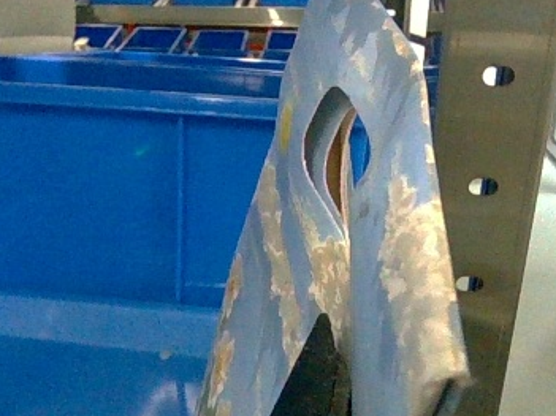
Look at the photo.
**Question:** How much distance separates the camera from the spot at (311, 132)?
**Answer:** About 13.6 centimeters

**Question:** As seen in the photo, which lies farther from the camera: the spot at (300, 182) or the spot at (26, 291)?
**Answer:** The spot at (26, 291)

**Question:** Report the depth value at the spot at (385, 321).
**Answer:** About 7.1 centimeters

**Question:** What depth would a depth sensor at the camera report for the spot at (119, 291)?
**Answer:** About 48.4 centimeters

**Question:** State how much farther from the camera the spot at (113, 399) is than the spot at (325, 345).
**Answer:** About 32.0 centimeters

